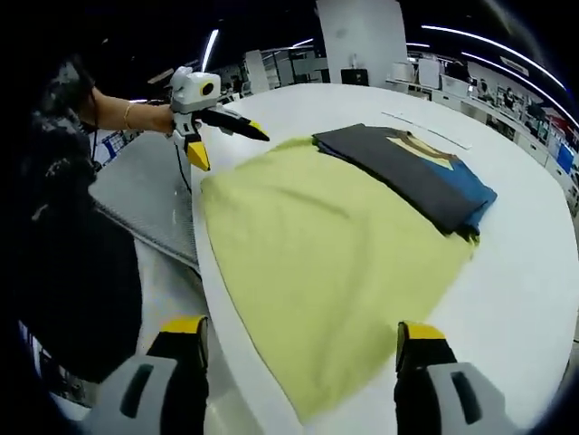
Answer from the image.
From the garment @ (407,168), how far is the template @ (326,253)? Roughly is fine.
Straight line: 20 cm.

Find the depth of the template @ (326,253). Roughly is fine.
About 18 cm from the camera.

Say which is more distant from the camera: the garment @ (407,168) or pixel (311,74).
Pixel (311,74) is the more distant one.

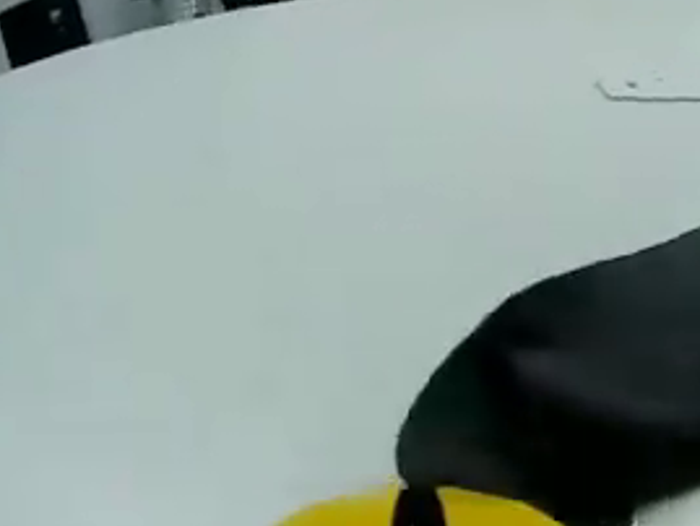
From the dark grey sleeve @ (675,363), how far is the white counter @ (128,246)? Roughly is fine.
Straight line: 32 cm.

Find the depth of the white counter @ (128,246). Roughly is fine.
About 35 cm from the camera.

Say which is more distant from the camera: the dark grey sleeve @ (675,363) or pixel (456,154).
Pixel (456,154) is the more distant one.

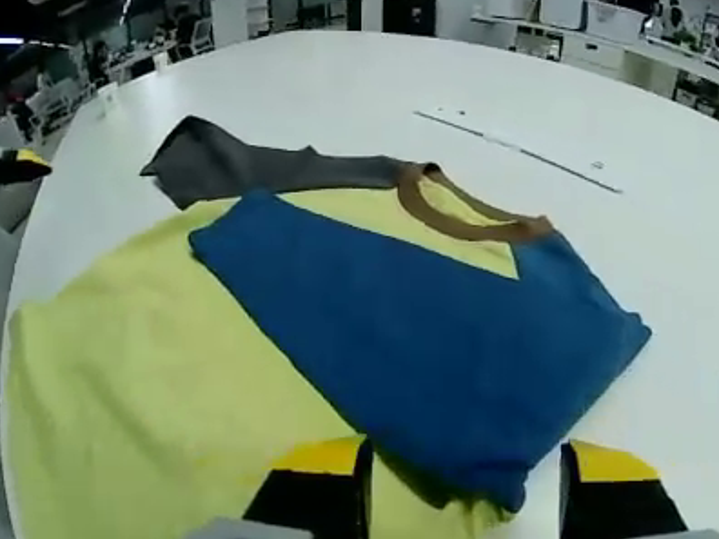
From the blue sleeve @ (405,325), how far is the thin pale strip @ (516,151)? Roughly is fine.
Straight line: 27 cm.

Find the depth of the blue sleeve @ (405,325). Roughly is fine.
About 21 cm from the camera.

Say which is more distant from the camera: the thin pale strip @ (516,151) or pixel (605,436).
The thin pale strip @ (516,151) is the more distant one.

